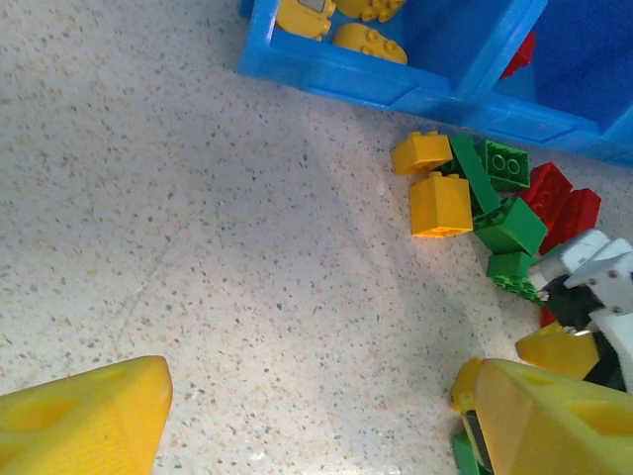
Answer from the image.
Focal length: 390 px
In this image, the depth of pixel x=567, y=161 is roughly 0.38 metres.
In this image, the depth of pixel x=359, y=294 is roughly 0.27 metres.
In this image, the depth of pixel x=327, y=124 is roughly 0.29 metres.
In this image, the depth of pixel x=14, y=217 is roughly 0.20 metres.
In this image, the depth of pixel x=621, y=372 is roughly 0.18 metres.
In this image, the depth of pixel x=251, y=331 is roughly 0.24 metres.
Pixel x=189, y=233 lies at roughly 0.24 metres from the camera.
